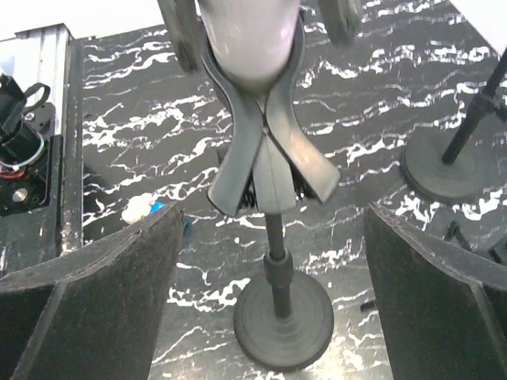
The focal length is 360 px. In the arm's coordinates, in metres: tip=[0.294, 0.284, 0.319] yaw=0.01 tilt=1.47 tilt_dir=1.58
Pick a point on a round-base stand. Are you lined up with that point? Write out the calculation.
Round-base stand: pixel (284, 345)
Going straight down, the gripper lands at: (271, 211)
Offset right in the picture ≈ 0.002 m
Offset up in the picture ≈ -0.012 m
Picture right, in the arm's axes = (cos(yaw), sin(yaw)) = (cos(0.01), sin(0.01)) = (1.000, 0.010)
Picture up, in the arm's axes = (-sin(yaw), cos(yaw)) = (-0.010, 1.000)
Move = offset right × picture right + offset up × picture up = 0.002 × (1.000, 0.010) + (-0.012) × (-0.010, 1.000) = (0.002, -0.012) m
Goal = tip + move = (0.294, 0.284) + (0.002, -0.012) = (0.296, 0.272) m
Distance to move = √(0.002² + (-0.012)²) = 0.012 m
Lined up (within 0.02 m)? 0.012 < 0.02, so yes
